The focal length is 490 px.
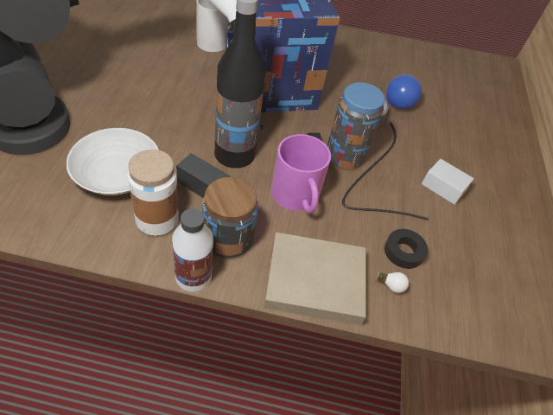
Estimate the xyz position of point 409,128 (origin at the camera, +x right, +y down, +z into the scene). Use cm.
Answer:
(26.9, -16.0, 100.4)

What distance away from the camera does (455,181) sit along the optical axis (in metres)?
0.87

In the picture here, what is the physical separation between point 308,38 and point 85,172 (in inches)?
17.89

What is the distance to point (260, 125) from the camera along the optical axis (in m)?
0.95

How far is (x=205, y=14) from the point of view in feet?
3.36

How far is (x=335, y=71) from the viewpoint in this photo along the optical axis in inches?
43.28

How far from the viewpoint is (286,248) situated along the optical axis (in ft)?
2.45

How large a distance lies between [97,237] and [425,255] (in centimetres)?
51.7

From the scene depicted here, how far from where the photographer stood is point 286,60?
89.6 cm

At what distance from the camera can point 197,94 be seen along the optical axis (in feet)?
3.26

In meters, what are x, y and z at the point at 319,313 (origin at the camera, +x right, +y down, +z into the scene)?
(0.061, 0.151, 0.699)

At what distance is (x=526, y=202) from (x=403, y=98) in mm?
301

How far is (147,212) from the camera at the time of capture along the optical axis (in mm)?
711

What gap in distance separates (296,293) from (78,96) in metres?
0.60

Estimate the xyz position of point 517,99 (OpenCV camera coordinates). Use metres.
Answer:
(0.533, -0.239, 1.110)

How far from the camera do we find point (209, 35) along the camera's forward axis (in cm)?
106.1

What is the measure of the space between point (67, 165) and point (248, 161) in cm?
30.7
